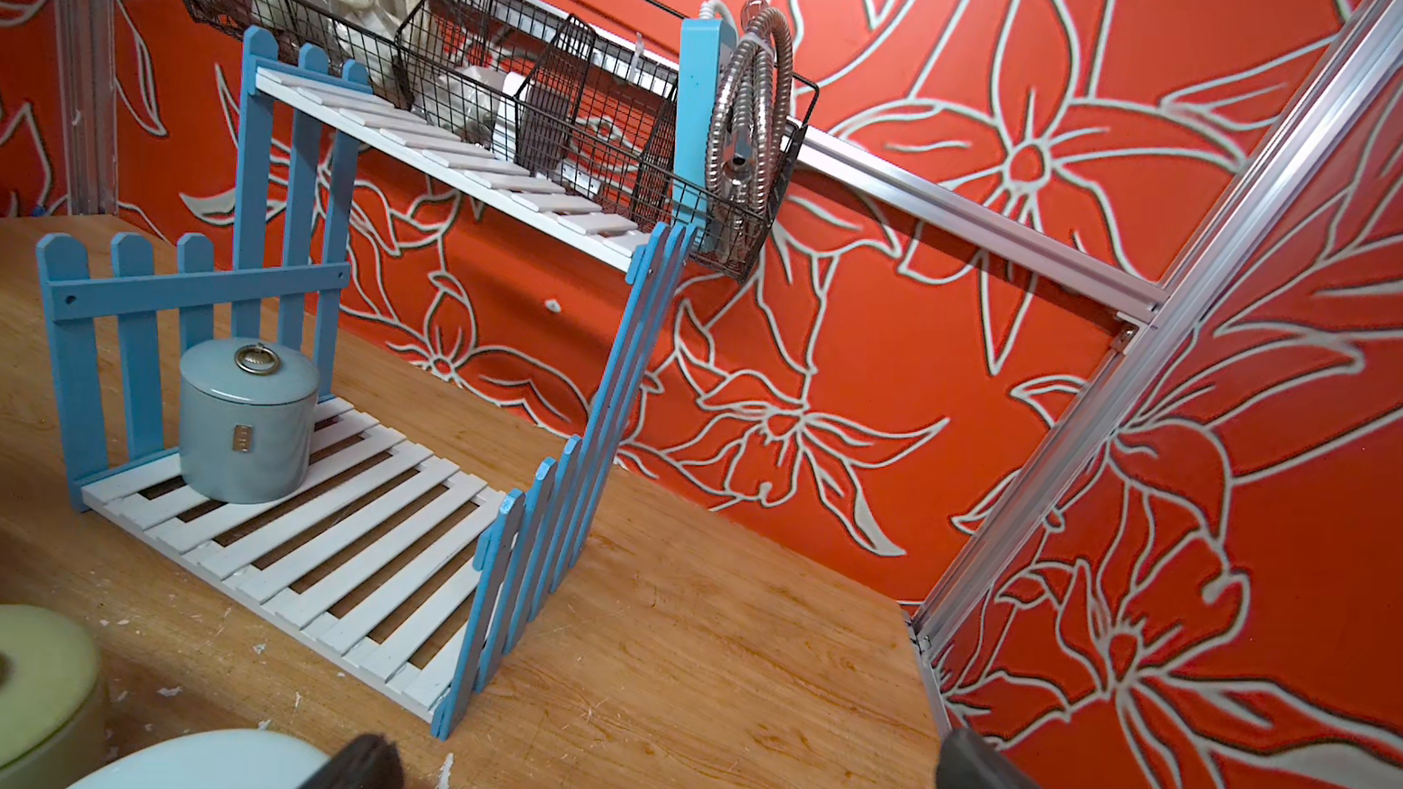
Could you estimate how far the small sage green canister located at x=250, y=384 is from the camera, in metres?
0.373 metres
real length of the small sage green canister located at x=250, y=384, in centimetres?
11.0 centimetres
